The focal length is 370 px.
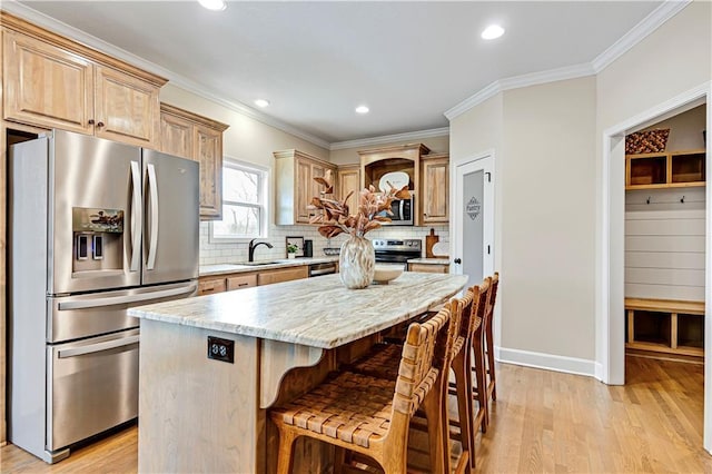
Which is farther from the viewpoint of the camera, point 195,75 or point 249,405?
point 195,75

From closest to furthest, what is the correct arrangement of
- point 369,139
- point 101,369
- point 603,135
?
1. point 101,369
2. point 603,135
3. point 369,139

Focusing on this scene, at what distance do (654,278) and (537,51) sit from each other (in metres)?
2.61

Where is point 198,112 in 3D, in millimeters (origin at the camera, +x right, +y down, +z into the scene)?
(-1593, -1255, 3744)

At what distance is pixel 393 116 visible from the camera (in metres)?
4.74

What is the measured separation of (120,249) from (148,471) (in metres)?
1.33

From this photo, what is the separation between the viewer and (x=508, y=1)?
240cm

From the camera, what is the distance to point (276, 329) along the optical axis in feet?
3.95

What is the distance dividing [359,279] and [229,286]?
67.6 inches

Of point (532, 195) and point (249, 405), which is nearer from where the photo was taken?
point (249, 405)

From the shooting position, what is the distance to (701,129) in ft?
11.8

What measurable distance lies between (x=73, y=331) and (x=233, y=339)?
4.58ft

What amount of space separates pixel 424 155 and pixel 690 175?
287 cm

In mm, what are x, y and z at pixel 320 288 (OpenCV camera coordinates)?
(-205, 303, 2164)

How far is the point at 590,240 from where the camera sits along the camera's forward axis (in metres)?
3.27

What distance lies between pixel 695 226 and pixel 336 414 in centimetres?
420

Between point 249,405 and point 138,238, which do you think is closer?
point 249,405

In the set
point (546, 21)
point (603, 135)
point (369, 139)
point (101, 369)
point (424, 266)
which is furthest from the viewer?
point (369, 139)

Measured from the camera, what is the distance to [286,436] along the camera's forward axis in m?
1.28

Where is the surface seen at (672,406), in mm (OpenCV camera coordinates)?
(2261, 1212, 2643)

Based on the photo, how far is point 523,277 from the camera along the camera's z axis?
11.6 ft

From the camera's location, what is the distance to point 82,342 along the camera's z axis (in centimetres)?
212

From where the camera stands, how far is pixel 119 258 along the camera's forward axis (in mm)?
2301
